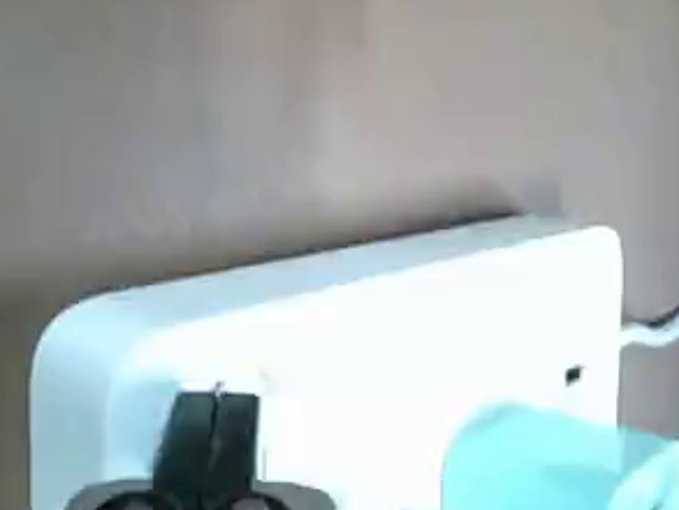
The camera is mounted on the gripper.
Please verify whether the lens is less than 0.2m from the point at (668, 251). No
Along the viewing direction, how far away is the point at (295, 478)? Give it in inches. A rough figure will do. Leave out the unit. 7
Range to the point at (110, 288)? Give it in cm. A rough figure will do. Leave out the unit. 18
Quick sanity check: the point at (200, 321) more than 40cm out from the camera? No
